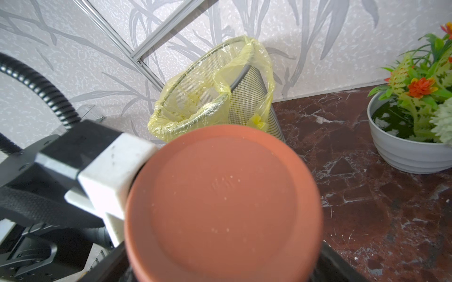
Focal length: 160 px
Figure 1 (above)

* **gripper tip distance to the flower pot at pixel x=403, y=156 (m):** 0.330
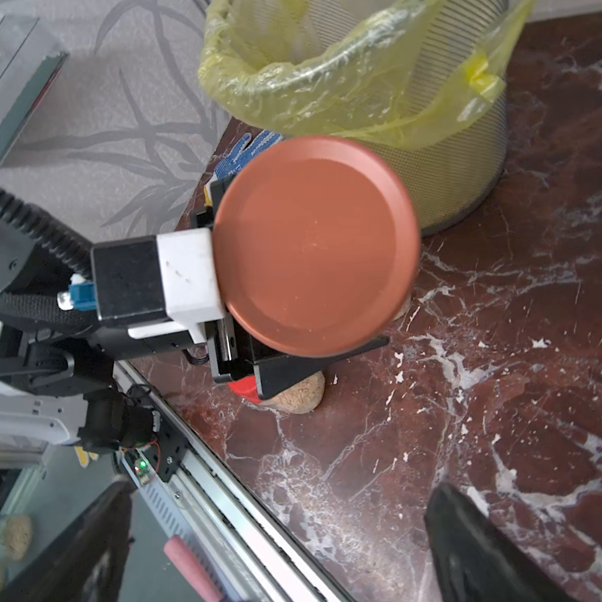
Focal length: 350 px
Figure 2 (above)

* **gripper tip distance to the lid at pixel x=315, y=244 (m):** 0.081
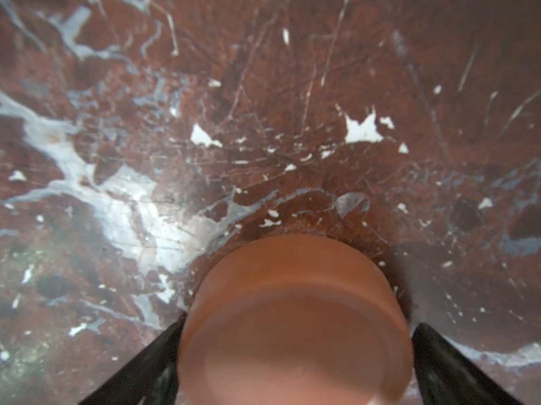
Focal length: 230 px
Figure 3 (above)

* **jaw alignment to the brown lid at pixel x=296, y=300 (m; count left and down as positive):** (0.001, -0.033)
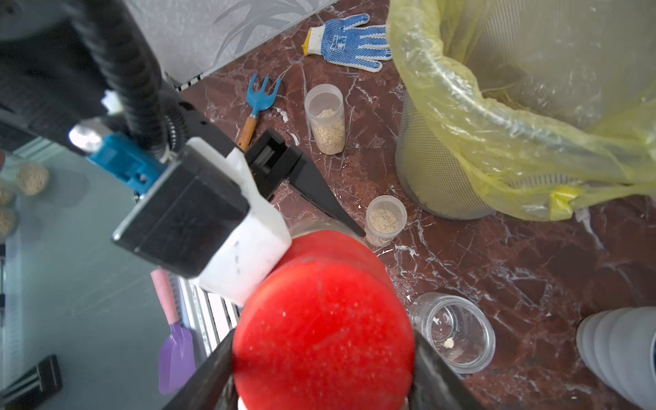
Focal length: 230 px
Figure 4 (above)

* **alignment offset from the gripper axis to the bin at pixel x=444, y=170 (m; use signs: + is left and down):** (-0.147, -0.001)
